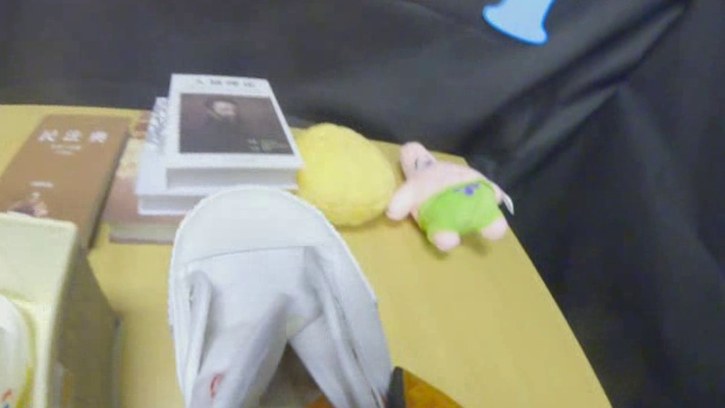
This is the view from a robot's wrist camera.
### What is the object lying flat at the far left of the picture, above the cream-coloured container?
A brown book

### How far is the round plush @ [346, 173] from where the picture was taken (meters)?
0.523 m

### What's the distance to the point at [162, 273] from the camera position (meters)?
0.412 m

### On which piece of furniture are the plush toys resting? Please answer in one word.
Table

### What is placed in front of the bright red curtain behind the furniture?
The backdrop is black, not red.

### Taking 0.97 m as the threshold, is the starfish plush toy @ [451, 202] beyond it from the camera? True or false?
false

